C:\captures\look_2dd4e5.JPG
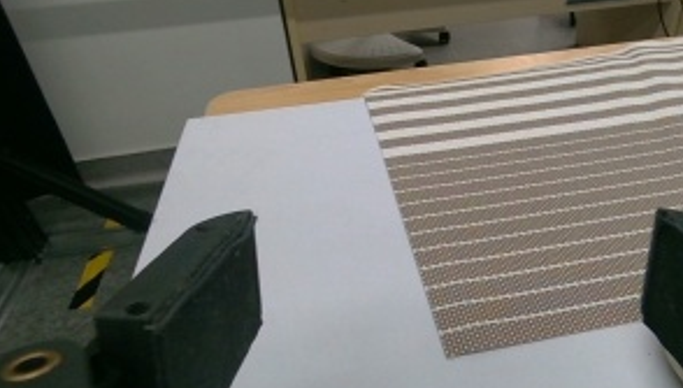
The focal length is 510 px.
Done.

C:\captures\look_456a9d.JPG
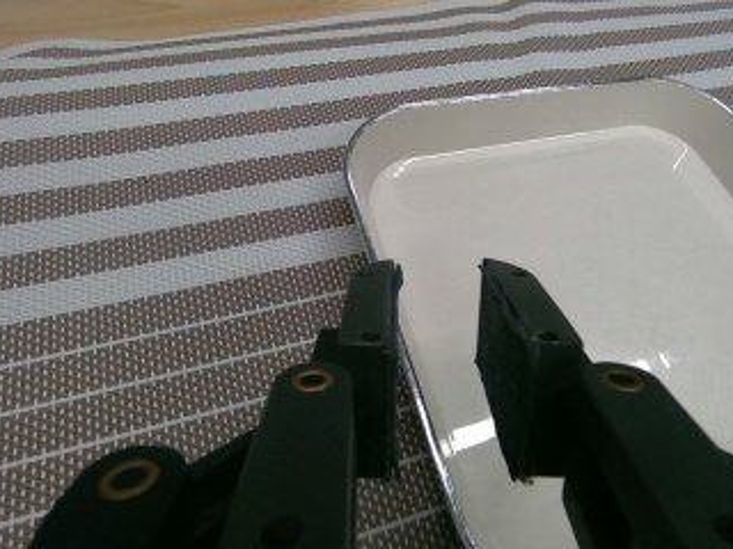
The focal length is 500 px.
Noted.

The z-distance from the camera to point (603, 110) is 191 mm.
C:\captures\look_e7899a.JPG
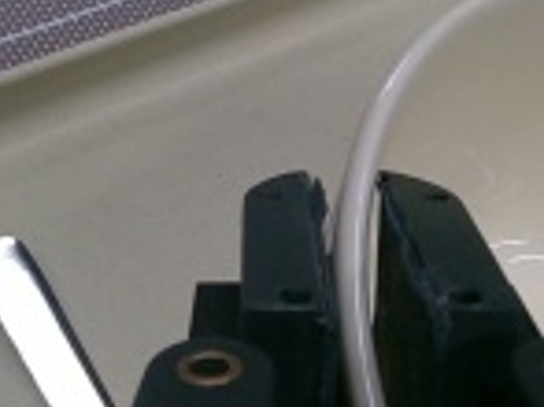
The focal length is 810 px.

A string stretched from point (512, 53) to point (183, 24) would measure 72 mm.
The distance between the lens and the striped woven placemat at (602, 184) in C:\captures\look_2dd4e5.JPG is 265 mm.
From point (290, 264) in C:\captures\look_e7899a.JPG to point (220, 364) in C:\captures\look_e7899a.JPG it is 16 mm.
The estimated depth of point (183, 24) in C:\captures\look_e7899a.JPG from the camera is 178 mm.
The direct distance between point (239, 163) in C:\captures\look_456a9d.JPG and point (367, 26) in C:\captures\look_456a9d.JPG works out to 103 mm.
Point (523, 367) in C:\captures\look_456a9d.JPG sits 72 mm from the camera.
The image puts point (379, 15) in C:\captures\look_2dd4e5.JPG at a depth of 1382 mm.
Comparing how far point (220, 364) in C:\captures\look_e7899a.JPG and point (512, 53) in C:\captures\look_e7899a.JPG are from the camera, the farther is point (512, 53) in C:\captures\look_e7899a.JPG.
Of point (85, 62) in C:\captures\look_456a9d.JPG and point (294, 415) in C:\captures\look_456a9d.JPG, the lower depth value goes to point (294, 415) in C:\captures\look_456a9d.JPG.
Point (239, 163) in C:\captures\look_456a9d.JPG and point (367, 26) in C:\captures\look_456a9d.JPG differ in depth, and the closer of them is point (239, 163) in C:\captures\look_456a9d.JPG.
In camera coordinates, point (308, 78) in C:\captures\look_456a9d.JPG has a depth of 211 mm.
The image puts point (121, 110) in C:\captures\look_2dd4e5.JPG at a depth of 1446 mm.
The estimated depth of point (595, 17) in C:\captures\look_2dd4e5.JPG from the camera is 1816 mm.
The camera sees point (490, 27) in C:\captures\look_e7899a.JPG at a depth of 139 mm.
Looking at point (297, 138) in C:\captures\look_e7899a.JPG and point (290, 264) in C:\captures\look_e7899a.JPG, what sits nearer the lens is point (290, 264) in C:\captures\look_e7899a.JPG.
